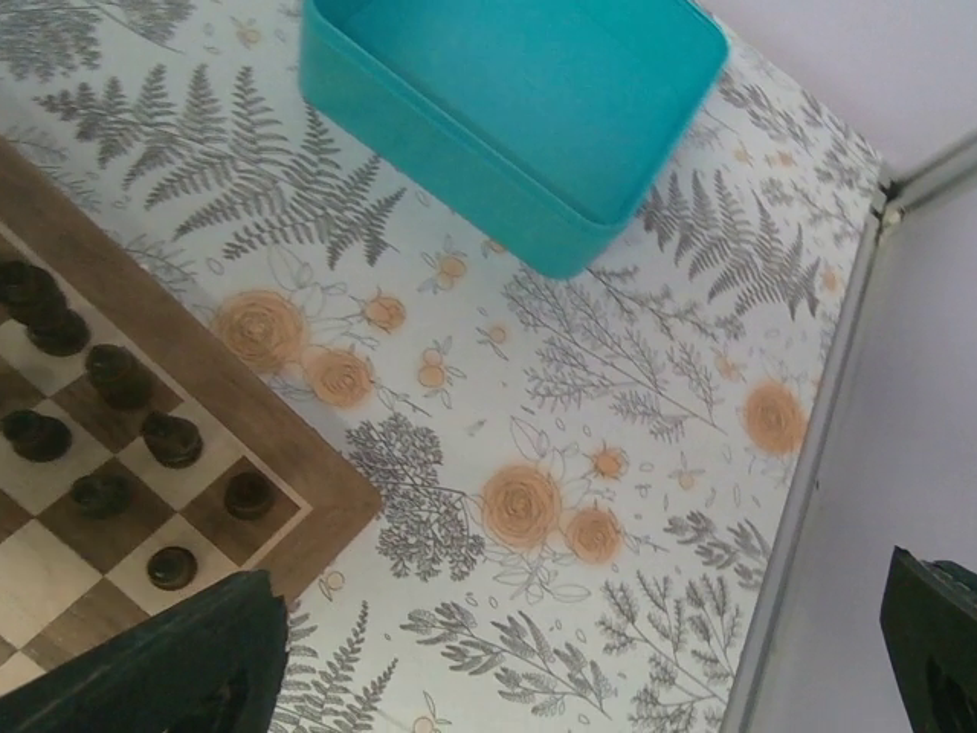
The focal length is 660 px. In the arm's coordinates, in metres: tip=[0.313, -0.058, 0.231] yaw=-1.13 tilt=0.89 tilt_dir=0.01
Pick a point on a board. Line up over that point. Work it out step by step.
Board: at (45, 587)
Where the gripper would land: (371, 606)
Offset right in the picture ≈ -0.112 m
Offset up in the picture ≈ 0.005 m
Picture right, in the arm's axes = (cos(yaw), sin(yaw)) = (cos(-1.13), sin(-1.13)) = (0.427, -0.904)
Picture up, in the arm's axes = (-sin(yaw), cos(yaw)) = (0.904, 0.427)
Move = offset right × picture right + offset up × picture up = -0.112 × (0.427, -0.904) + 0.005 × (0.904, 0.427) = (-0.043, 0.103) m
Target = tip + move = (0.313, -0.058) + (-0.043, 0.103) = (0.270, 0.045) m
Length of the move = √((-0.043)² + 0.103²) = 0.112 m
Already lined up (within 0.02 m)? 0.112 ≥ 0.02, so no
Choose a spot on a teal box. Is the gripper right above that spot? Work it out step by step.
Teal box: at (525, 100)
Where the gripper would land: (371, 606)
Offset right in the picture ≈ 0.056 m
Offset up in the picture ≈ 0.284 m
Picture right, in the arm's axes = (cos(yaw), sin(yaw)) = (cos(-1.13), sin(-1.13)) = (0.427, -0.904)
Picture up, in the arm's axes = (-sin(yaw), cos(yaw)) = (0.904, 0.427)
Move = offset right × picture right + offset up × picture up = 0.056 × (0.427, -0.904) + 0.284 × (0.904, 0.427) = (0.281, 0.071) m
Target = tip + move = (0.313, -0.058) + (0.281, 0.071) = (0.594, 0.013) m
Length of the move = √(0.281² + 0.071²) = 0.290 m
Lined up (within 0.02 m)? 0.290 ≥ 0.02, so no
